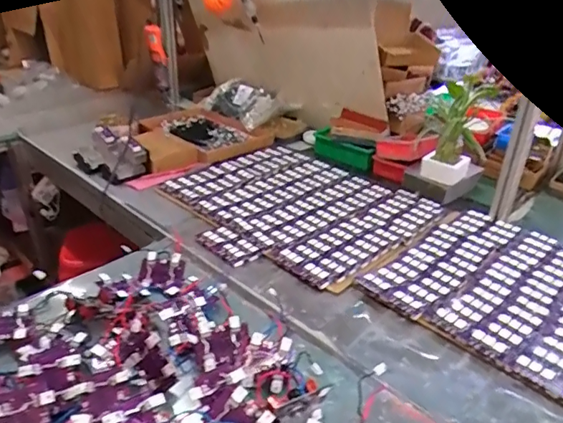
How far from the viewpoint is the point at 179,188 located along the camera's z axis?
4.423 ft

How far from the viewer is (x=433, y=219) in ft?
4.103

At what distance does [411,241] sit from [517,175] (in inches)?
11.86

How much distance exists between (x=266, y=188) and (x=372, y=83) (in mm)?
456

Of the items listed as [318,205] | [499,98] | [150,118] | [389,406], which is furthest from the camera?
[499,98]

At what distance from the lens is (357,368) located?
845 millimetres

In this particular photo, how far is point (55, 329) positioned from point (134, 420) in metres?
0.294

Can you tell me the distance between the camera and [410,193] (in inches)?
54.30

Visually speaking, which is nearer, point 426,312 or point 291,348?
point 291,348

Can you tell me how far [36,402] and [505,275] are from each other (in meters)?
0.914

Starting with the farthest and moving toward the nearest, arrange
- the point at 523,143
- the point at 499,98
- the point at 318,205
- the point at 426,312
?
the point at 499,98 > the point at 318,205 > the point at 523,143 > the point at 426,312

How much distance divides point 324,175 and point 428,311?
2.061 ft

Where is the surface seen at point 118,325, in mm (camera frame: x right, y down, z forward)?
(-284, 199, 841)

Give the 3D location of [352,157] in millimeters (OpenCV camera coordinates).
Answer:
(224, -170, 1519)

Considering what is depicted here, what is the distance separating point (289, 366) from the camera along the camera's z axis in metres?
0.795

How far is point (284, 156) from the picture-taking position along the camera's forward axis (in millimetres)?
1554

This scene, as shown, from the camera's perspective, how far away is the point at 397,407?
2.513 ft

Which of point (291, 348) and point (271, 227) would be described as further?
point (271, 227)

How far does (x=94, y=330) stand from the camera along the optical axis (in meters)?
0.854

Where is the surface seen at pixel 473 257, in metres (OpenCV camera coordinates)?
(0.438, 0.104, 1.104)

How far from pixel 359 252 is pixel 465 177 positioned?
461mm

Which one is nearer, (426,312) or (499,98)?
(426,312)

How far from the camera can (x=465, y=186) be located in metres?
1.382
